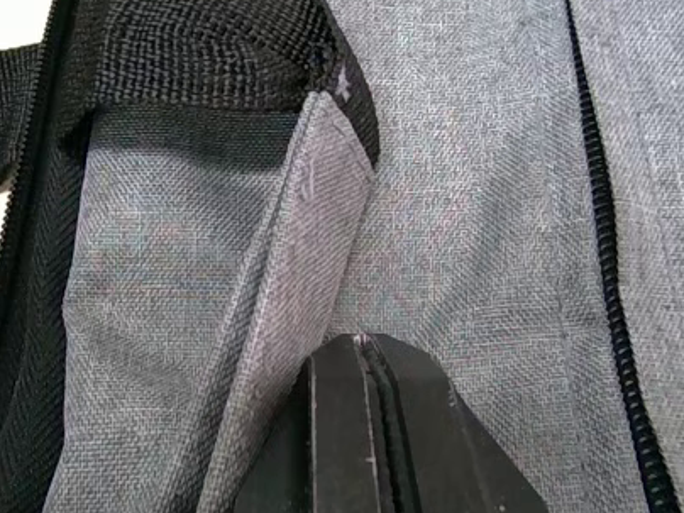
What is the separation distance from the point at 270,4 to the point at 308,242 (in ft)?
0.15

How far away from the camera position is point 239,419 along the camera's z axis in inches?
2.89

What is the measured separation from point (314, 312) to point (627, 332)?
0.04 m

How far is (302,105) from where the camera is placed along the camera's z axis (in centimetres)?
10.5

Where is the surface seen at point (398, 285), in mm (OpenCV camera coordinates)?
(8, 5, 102)

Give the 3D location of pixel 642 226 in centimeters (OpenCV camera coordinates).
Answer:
(4.3, -0.4, 9.8)

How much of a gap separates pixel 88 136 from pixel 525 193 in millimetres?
75

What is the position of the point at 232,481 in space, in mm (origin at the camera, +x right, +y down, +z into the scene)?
(-12, 25, 70)

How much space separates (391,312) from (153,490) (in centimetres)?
4.2

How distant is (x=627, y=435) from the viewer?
0.284ft

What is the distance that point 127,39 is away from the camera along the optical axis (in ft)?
0.39

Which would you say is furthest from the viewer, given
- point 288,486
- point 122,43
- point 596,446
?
point 122,43

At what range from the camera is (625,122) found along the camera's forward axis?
0.359 feet

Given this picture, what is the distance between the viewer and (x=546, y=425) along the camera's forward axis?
91 mm

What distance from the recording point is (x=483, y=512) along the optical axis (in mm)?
61

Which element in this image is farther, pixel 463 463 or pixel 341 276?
pixel 341 276

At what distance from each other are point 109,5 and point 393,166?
57mm

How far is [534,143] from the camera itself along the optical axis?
112mm

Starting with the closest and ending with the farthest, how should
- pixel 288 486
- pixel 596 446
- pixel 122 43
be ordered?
pixel 288 486
pixel 596 446
pixel 122 43

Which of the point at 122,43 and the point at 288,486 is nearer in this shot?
the point at 288,486

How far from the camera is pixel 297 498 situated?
0.206 feet

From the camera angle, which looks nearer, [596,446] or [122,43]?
[596,446]
